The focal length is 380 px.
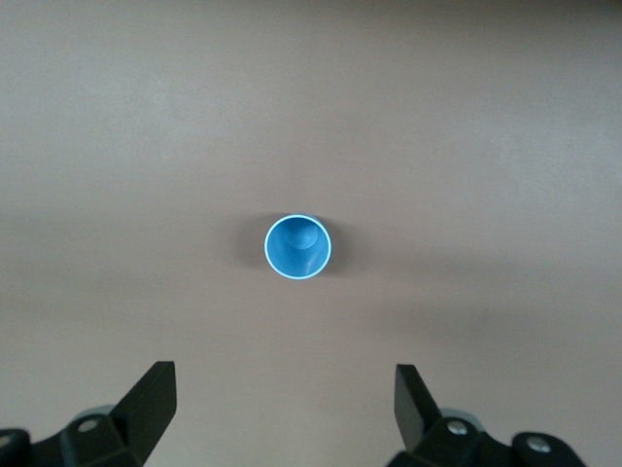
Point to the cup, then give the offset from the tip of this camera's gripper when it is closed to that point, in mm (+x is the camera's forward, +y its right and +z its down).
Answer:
(296, 247), offset (387, -13, -41)

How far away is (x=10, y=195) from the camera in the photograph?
1.802 feet

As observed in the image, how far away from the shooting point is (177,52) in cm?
50.8

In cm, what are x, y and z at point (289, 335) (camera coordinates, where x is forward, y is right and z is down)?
(57.6, -3.7, 15.3)

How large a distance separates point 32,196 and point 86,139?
121mm

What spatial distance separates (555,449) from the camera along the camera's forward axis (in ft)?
0.303

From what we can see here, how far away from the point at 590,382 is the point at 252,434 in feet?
1.760

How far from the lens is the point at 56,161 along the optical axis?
1.768 ft

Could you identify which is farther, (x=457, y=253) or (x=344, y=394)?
(x=344, y=394)

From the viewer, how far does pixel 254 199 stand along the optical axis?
0.541 m

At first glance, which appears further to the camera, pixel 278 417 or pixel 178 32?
pixel 278 417

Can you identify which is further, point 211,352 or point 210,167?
point 211,352

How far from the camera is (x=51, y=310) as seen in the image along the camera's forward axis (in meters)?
0.579

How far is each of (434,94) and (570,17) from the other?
0.197 metres

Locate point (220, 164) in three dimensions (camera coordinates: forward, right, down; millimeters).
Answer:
(534, -133, -99)

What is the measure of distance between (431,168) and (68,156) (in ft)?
1.701

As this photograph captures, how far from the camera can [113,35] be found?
0.507 m

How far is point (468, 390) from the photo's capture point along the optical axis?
583mm
